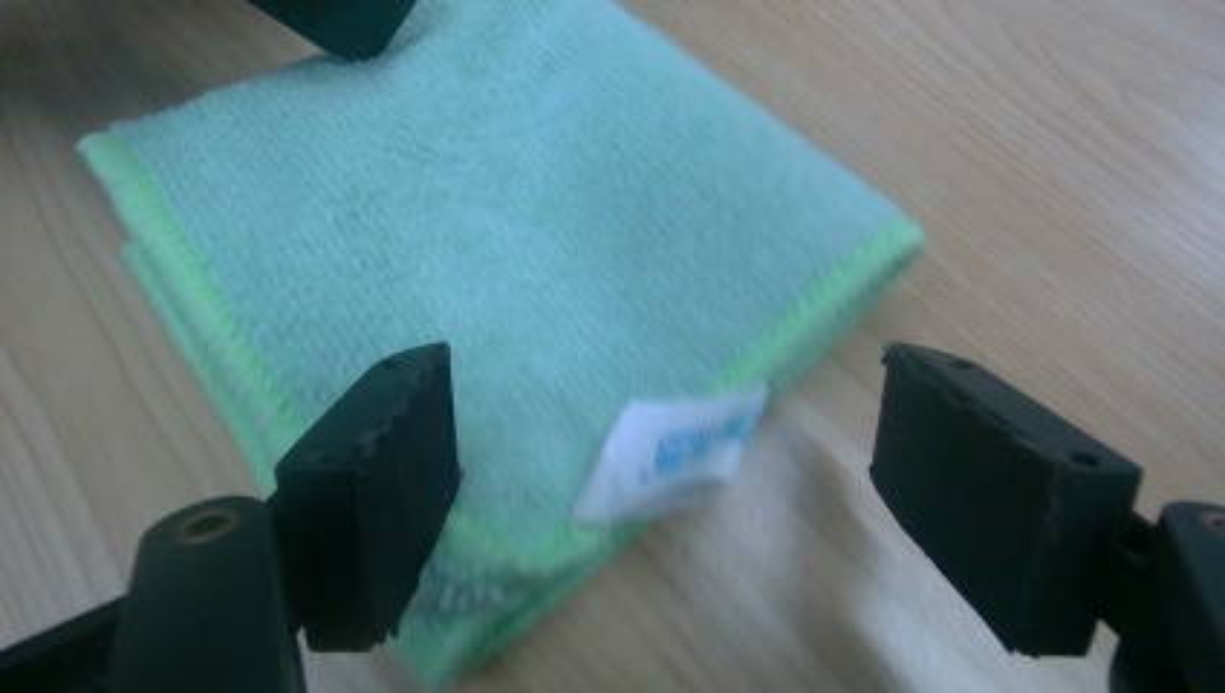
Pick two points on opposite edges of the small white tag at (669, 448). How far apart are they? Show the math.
Real span ~ 1.8 cm
Opposite edges: (663, 404), (677, 507)
Apparent span = sqrt((677 - 663)**2 + (507 - 404)**2) = 104 px
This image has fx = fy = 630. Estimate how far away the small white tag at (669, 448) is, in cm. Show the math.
Depth = focal length * real span / apparent span = 630 * 1.8 / 104 = 10.9 cm
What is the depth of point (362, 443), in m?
0.065
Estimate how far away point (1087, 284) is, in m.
0.135
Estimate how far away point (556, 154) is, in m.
0.121
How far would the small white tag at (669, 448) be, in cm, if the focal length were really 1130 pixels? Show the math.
Depth = focal length * real span / apparent span = 1130 * 1.8 / 104 = 19.6 cm
